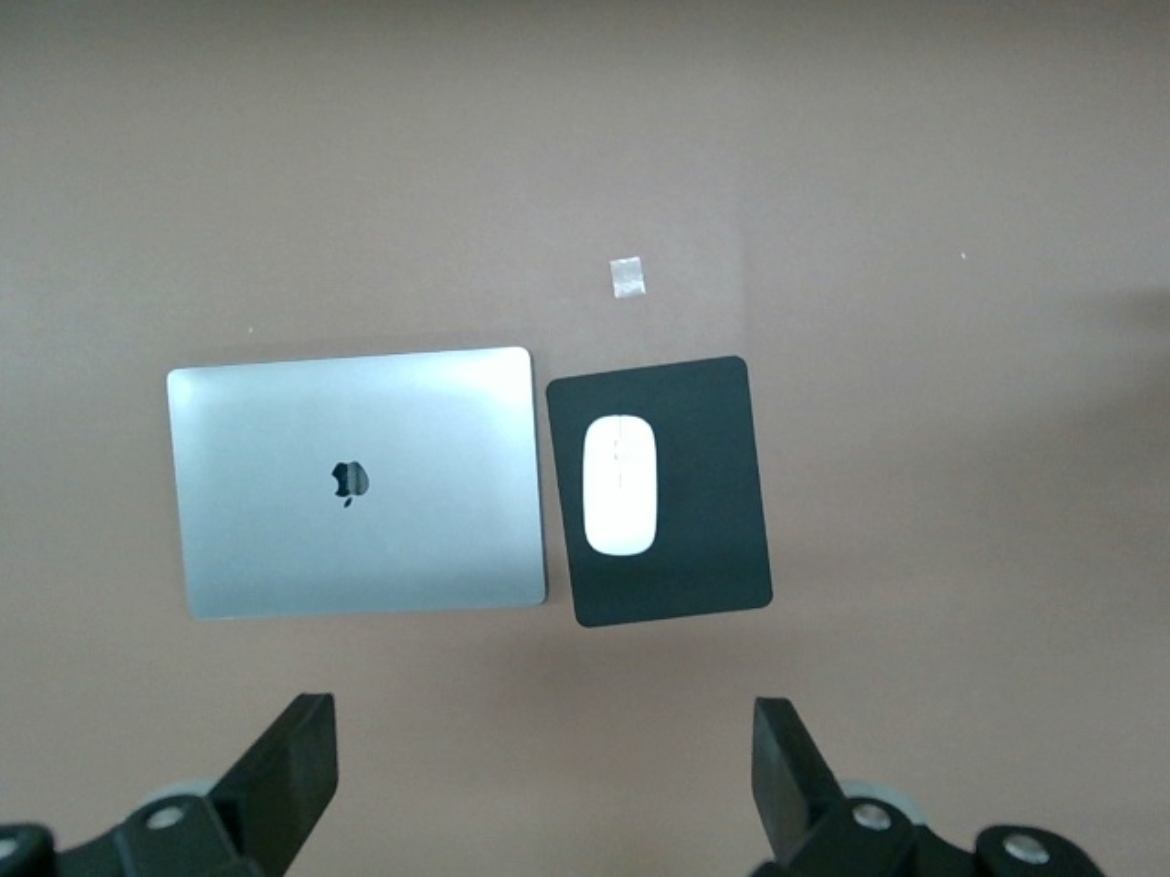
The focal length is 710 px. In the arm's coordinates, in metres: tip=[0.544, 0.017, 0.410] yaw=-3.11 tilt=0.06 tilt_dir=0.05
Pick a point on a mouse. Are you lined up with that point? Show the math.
Mouse: pixel (618, 466)
Where the gripper would land: (609, 478)
Offset right in the image ≈ 0.007 m
Offset up in the image ≈ 0.010 m
Image right, in the arm's axes = (cos(yaw), sin(yaw)) = (cos(-3.11), sin(-3.11)) = (-1.000, -0.032)
Image up, in the arm's axes = (-sin(yaw), cos(yaw)) = (0.032, -1.000)
Move = offset right * image right + offset up * image up = 0.007 * (-1.000, -0.032) + 0.010 * (0.032, -1.000) = (-0.007, -0.010) m
Target = tip + move = (0.544, 0.017) + (-0.007, -0.010) = (0.537, 0.007) m
Distance to move = sqrt((-0.007)^2 + (-0.010)^2) = 0.012 m
Lined up (within 0.02 m)? 0.012 < 0.02, so yes
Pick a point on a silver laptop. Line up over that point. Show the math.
Silver laptop: pixel (362, 483)
Where the gripper would land: (609, 478)
Offset right in the image ≈ -0.201 m
Offset up in the image ≈ -0.001 m
Image right, in the arm's axes = (cos(yaw), sin(yaw)) = (cos(-3.11), sin(-3.11)) = (-1.000, -0.032)
Image up, in the arm's axes = (-sin(yaw), cos(yaw)) = (0.032, -1.000)
Move = offset right * image right + offset up * image up = -0.201 * (-1.000, -0.032) + (-0.001) * (0.032, -1.000) = (0.201, 0.007) m
Target = tip + move = (0.544, 0.017) + (0.201, 0.007) = (0.745, 0.024) m
Distance to move = sqrt(0.201^2 + 0.007^2) = 0.201 m
Lined up before the move (within 0.02 m)? 0.201 >= 0.02, so no
